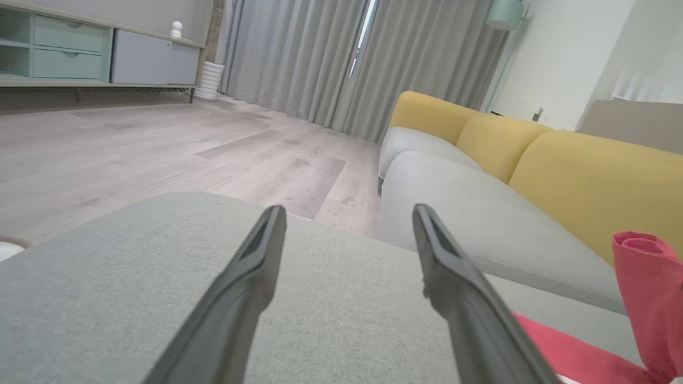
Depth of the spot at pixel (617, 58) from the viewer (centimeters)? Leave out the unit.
158
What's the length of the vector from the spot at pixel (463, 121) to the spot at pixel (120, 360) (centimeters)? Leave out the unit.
285
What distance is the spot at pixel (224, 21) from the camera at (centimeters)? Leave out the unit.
347
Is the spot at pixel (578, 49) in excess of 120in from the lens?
No
